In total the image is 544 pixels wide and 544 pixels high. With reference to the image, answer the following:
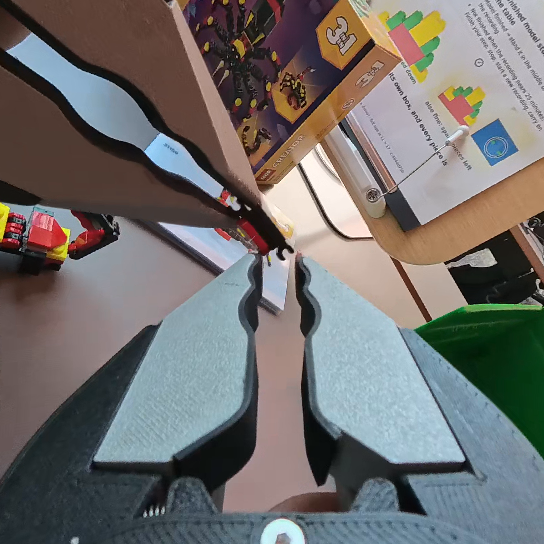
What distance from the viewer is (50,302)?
171 mm

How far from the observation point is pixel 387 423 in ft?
0.226

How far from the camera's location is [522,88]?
0.297 meters

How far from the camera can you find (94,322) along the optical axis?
0.179 m

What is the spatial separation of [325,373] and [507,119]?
1.036 ft

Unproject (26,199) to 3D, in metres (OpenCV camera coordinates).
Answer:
(-0.063, -0.018, 0.097)

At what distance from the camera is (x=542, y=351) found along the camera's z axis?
408mm

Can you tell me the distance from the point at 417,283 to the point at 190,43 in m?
0.428

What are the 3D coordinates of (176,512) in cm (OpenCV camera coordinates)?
(-1.5, 3.7, 5.5)

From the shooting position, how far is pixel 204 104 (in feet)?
0.342

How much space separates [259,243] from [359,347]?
58mm

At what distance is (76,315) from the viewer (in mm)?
175

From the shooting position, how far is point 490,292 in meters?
1.790

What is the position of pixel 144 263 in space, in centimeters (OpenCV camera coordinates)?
(-7.3, -0.4, 21.4)

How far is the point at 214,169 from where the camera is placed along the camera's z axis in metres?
0.113
